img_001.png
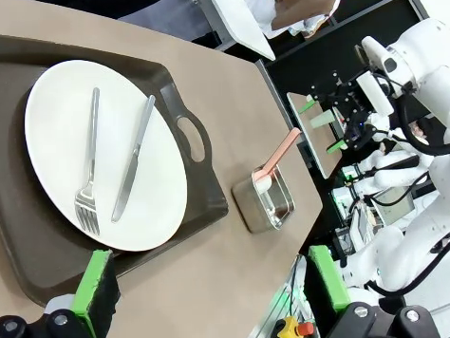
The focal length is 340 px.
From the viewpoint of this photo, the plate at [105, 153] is 16.1in away.
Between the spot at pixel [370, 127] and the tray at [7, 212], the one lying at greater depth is the spot at pixel [370, 127].
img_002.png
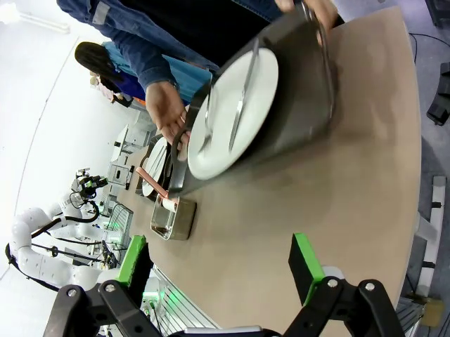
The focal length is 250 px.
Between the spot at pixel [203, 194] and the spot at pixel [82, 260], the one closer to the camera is the spot at pixel [203, 194].
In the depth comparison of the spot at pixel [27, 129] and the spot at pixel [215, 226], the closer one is the spot at pixel [215, 226].
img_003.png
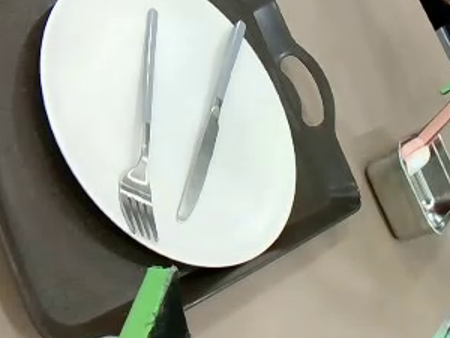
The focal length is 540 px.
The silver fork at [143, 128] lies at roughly 15.9in from the camera.
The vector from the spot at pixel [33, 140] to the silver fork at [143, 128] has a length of 3.5in.
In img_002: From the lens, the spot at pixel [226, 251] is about 19.5in away.
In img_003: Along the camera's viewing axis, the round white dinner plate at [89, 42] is 15.3in out.
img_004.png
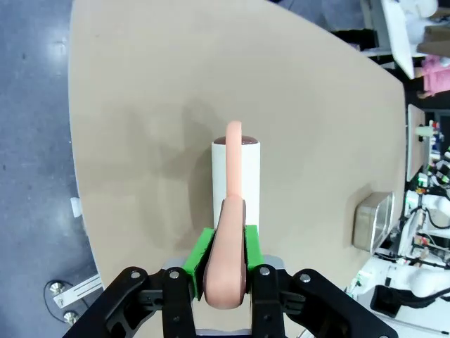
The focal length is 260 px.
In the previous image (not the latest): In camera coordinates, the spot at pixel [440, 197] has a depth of 29.5in.
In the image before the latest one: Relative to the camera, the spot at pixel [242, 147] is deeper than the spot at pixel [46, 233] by 5.7in.
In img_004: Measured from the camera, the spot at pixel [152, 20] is 7.9in away.
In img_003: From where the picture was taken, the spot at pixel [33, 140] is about 13.6in away.
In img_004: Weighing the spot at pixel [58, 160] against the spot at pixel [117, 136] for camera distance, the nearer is the spot at pixel [117, 136].
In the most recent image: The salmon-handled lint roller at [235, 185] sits 7.1in from the camera.
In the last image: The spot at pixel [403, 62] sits 38.1in from the camera.
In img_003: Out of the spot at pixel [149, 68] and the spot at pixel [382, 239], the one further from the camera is the spot at pixel [382, 239].
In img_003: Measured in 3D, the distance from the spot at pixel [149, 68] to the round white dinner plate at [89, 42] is 2.2in.
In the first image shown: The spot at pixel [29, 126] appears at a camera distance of 12.2in.
